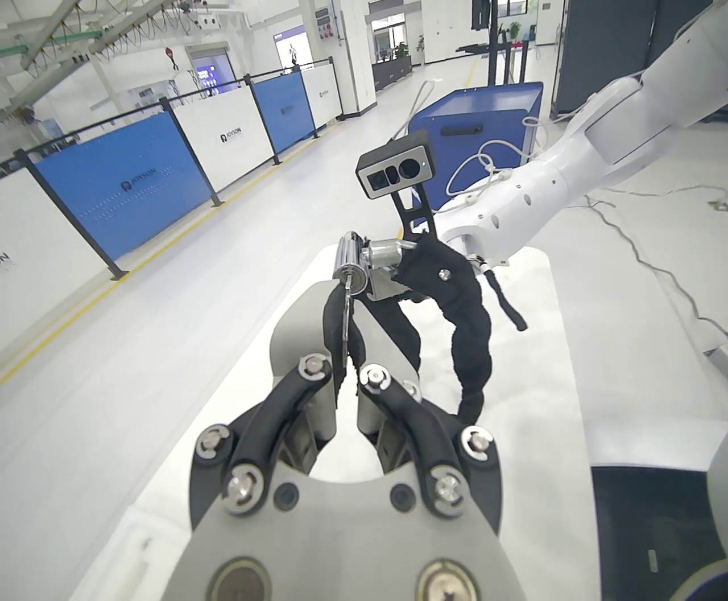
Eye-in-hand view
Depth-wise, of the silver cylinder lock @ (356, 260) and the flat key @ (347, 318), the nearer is the flat key.
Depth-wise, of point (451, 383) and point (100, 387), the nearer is point (451, 383).
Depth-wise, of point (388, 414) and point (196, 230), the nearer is point (388, 414).
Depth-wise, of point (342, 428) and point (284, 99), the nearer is point (342, 428).
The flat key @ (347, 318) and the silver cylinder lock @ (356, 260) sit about 0.04 m from each other.
